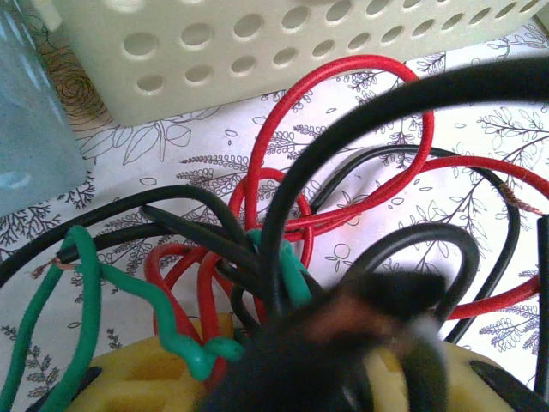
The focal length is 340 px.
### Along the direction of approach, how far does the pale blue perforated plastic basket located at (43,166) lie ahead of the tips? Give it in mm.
13 mm

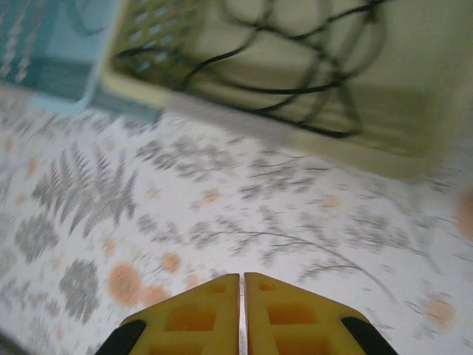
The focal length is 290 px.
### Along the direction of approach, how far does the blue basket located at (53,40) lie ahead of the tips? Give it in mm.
313 mm

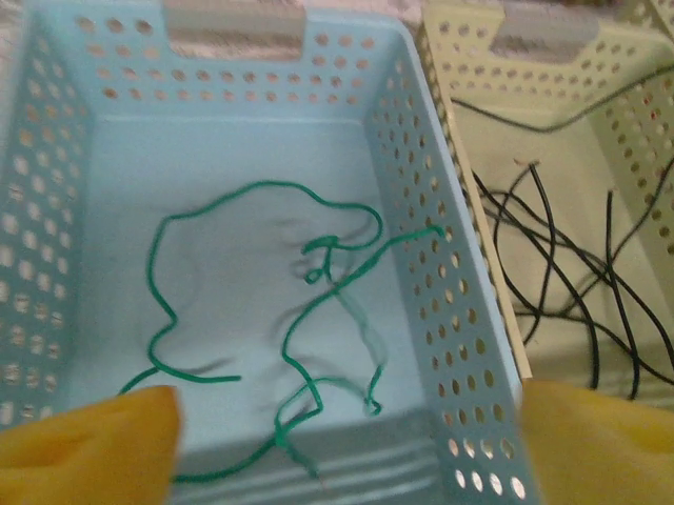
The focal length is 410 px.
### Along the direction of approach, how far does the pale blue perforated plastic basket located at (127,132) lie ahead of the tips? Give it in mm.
211 mm

